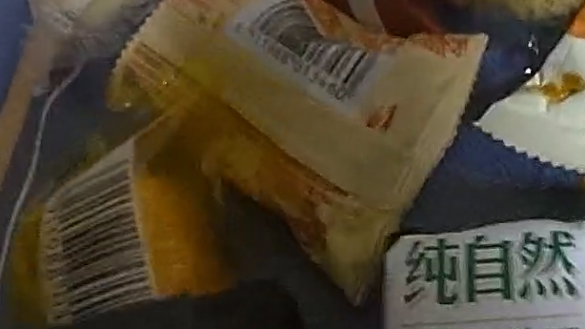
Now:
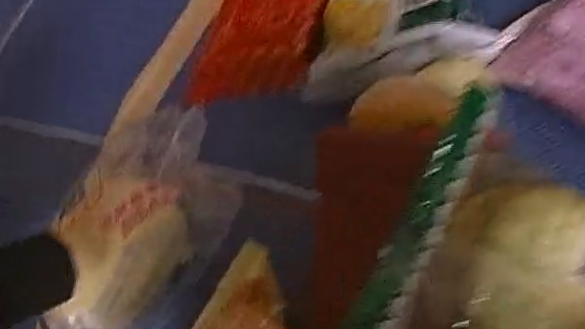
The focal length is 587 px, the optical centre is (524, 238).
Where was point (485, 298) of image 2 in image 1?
out of view
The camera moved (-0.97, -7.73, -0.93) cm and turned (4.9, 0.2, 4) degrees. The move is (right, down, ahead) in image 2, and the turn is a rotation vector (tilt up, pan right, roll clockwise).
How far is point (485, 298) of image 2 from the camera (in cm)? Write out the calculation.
Same point in image 1: out of view, so can't triangulate
Estimated depth ≈ 12.3 cm
